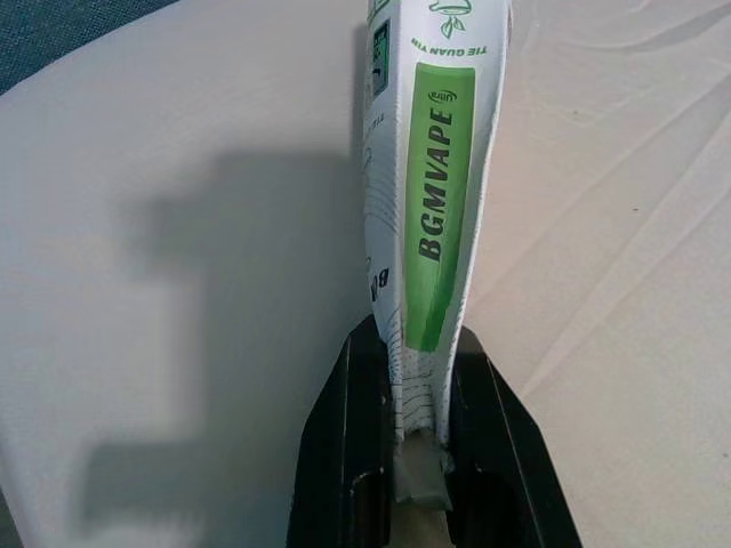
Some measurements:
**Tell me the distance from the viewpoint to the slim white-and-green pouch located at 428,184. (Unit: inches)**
4.2 inches

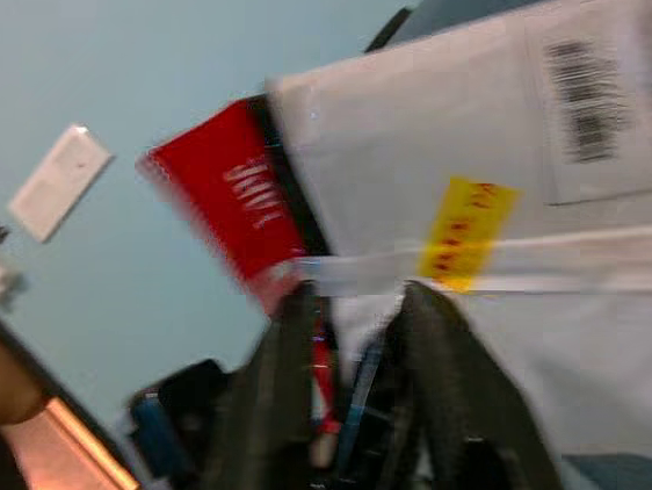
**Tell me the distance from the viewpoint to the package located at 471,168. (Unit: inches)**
4.5 inches

